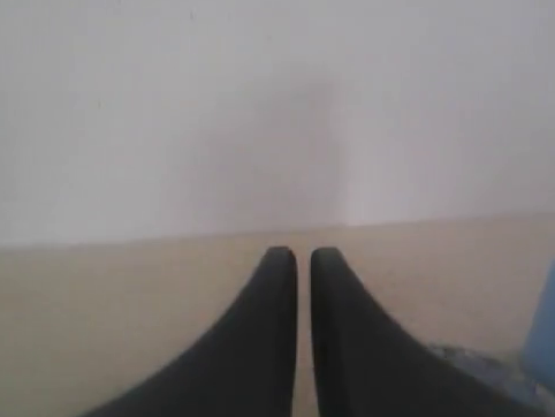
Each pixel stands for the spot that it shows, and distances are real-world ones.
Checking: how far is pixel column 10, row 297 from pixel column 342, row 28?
17.6 in.
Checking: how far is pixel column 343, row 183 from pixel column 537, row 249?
12.3 in.
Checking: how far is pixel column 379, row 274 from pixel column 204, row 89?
12.2 in.
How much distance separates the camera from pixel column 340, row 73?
25.7 in.
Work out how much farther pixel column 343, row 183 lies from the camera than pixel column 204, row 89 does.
4.7 in.
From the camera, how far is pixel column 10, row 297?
23.5 in.
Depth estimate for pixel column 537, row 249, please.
32.1 in.
